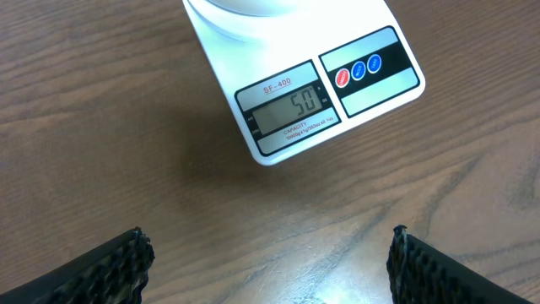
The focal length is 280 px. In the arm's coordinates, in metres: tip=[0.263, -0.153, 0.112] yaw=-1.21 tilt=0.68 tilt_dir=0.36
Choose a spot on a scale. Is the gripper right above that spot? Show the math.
Scale: pixel (314, 63)
Spot straight below the gripper: (270, 230)
Gap right in the image ≈ 0.032 m
Gap up in the image ≈ 0.128 m
Image right, in the arm's axes = (cos(yaw), sin(yaw)) = (cos(-1.21), sin(-1.21)) = (0.353, -0.936)
Image up, in the arm's axes = (-sin(yaw), cos(yaw)) = (0.936, 0.353)
Move = gap right × image right + gap up × image up = 0.032 × (0.353, -0.936) + 0.128 × (0.936, 0.353) = (0.131, 0.015) m
New position = tip + move = (0.263, -0.153) + (0.131, 0.015) = (0.394, -0.138) m
Length of the move = √(0.131² + 0.015²) = 0.132 m
Lined up (within 0.02 m)? 0.132 ≥ 0.02, so no
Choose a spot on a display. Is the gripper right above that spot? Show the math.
Display: pixel (299, 105)
Spot straight below the gripper: (270, 230)
Gap right in the image ≈ 0.021 m
Gap up in the image ≈ 0.095 m
Image right, in the arm's axes = (cos(yaw), sin(yaw)) = (cos(-1.21), sin(-1.21)) = (0.353, -0.936)
Image up, in the arm's axes = (-sin(yaw), cos(yaw)) = (0.936, 0.353)
Move = gap right × image right + gap up × image up = 0.021 × (0.353, -0.936) + 0.095 × (0.936, 0.353) = (0.096, 0.014) m
New position = tip + move = (0.263, -0.153) + (0.096, 0.014) = (0.359, -0.139) m
Length of the move = √(0.096² + 0.014²) = 0.097 m
Lined up (within 0.02 m)? 0.097 ≥ 0.02, so no
